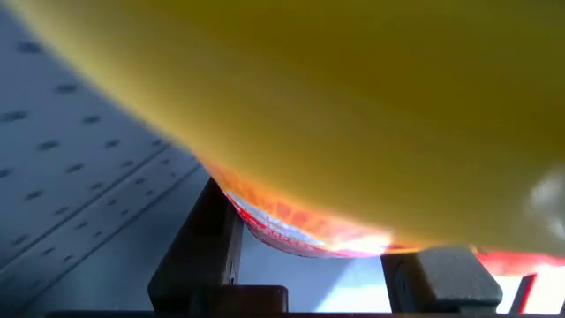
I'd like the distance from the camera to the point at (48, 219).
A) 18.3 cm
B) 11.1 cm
A) 18.3 cm
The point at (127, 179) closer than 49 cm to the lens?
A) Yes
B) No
A) Yes
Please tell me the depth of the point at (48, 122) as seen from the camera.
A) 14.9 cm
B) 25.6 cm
A) 14.9 cm
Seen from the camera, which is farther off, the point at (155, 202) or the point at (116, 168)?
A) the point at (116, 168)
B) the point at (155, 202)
B) the point at (155, 202)
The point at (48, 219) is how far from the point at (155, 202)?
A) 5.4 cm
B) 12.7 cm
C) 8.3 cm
C) 8.3 cm
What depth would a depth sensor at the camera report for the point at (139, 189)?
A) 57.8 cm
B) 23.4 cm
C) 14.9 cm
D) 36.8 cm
B) 23.4 cm
